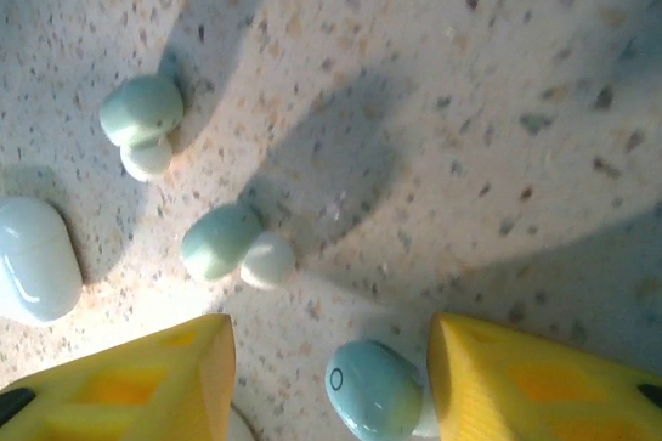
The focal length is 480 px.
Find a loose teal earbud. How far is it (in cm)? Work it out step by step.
Pixel: (374, 390)
Edges: (344, 422), (406, 359)
Apparent span = √((406 − 344)² + (422 − 359)²) = 88 px
Real span ≈ 1.7 cm
Depth = focal length × real span / apparent span = 480 × 1.7 / 88 = 9.3 cm
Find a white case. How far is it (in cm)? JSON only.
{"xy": [10, 256], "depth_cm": 14.6}
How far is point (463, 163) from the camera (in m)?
0.082
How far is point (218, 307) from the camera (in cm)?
12.9
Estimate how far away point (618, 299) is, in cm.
7.4
